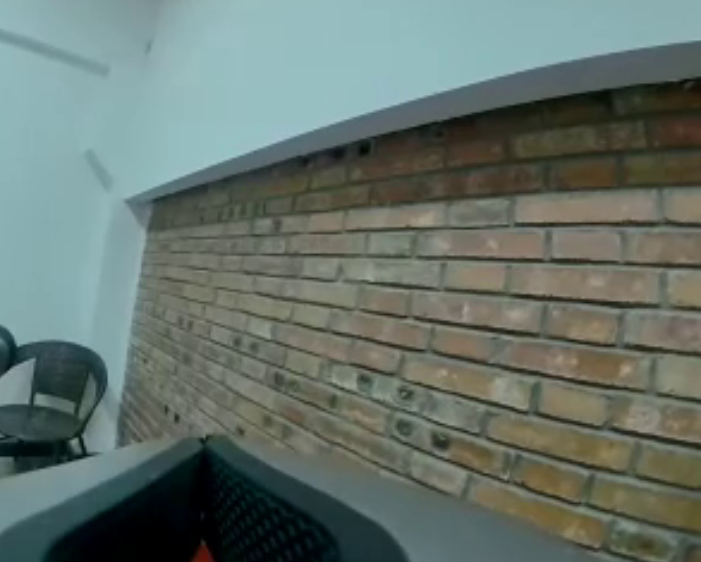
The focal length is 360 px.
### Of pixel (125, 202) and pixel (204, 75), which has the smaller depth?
pixel (204, 75)

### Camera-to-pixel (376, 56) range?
684 millimetres

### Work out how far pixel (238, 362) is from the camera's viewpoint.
1025 millimetres

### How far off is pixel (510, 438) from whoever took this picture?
602 millimetres

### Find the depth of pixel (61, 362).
1260 millimetres

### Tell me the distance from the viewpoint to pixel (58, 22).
1175 millimetres

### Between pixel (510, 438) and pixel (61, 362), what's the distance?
1688 millimetres

